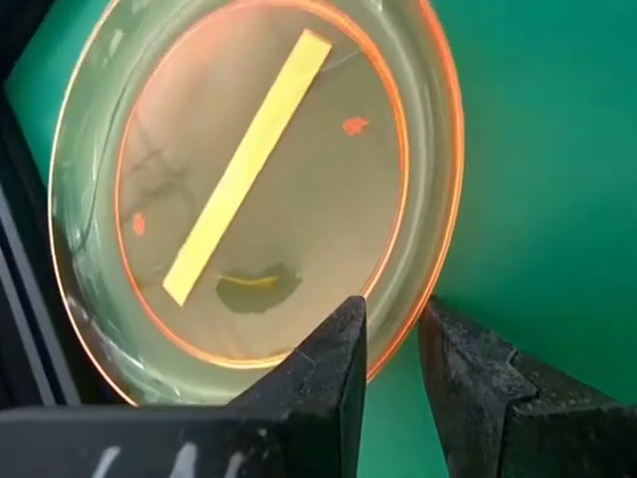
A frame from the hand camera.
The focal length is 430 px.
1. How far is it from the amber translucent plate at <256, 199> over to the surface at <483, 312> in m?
I'd say 0.076 m.
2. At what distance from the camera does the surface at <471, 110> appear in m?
Approximately 0.104 m.
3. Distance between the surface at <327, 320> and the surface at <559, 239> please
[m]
Approximately 0.055 m.
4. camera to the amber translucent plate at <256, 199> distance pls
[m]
Estimated at 0.138 m.
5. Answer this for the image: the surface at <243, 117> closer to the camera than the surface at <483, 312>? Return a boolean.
false
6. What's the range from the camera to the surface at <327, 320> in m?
That's 0.087 m.
